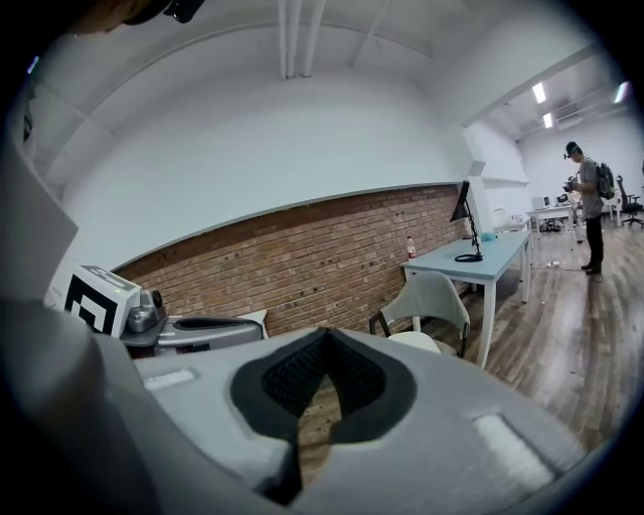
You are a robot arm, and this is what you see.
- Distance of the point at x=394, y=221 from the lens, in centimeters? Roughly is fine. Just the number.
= 129
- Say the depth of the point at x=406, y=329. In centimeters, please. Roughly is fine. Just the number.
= 131
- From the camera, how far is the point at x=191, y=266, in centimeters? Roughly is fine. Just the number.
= 95
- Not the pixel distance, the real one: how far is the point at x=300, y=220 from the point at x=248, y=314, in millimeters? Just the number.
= 816
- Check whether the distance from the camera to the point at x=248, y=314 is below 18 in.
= No
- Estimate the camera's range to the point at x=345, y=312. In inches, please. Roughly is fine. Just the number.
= 47
